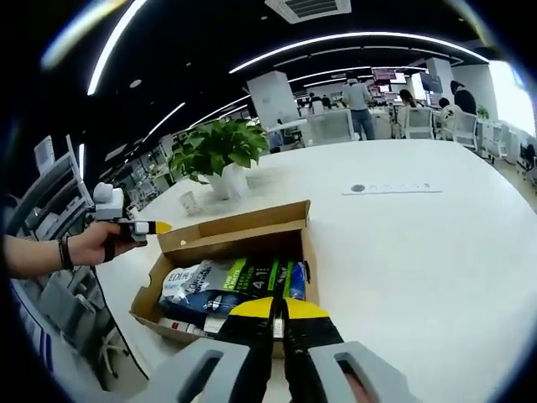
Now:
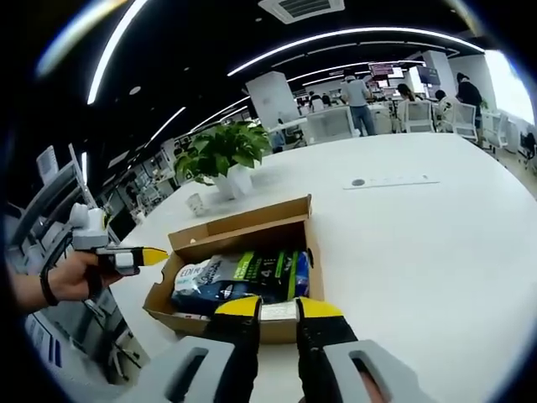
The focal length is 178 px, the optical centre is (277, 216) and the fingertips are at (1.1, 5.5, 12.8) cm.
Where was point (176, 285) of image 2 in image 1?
[164, 289]
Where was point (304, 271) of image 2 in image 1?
[299, 284]
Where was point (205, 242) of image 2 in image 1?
[196, 245]
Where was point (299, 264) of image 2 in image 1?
[294, 275]
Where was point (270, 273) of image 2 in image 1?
[262, 284]
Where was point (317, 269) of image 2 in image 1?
[314, 284]
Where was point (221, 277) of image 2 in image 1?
[210, 286]
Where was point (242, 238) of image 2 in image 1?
[235, 243]
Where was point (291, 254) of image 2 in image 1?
[286, 264]
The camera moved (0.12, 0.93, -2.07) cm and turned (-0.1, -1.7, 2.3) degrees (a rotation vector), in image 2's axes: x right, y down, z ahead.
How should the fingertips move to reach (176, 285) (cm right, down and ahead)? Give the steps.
In image 1: (164, 289)
Lens distortion: too large to triangulate
Depth ≈ 27.7 cm
Right of the camera ≈ -18.9 cm
Down from the camera ≈ 12.9 cm
Offset = (right, down, depth) − fingertips = (-18.9, 12.9, 27.7) − (1.1, 5.5, 12.8) = (-20.0, 7.4, 14.9) cm
Is that point where the fingertips would close? no
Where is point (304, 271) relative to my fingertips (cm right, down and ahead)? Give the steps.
In image 1: (299, 284)
Lens distortion: too large to triangulate
Depth ≈ 23.0 cm
Right of the camera ≈ 3.6 cm
Down from the camera ≈ 7.4 cm
Offset = (right, down, depth) − fingertips = (3.6, 7.4, 23.0) − (1.1, 5.5, 12.8) = (2.5, 1.9, 10.2) cm
Is that point where the fingertips would close? no
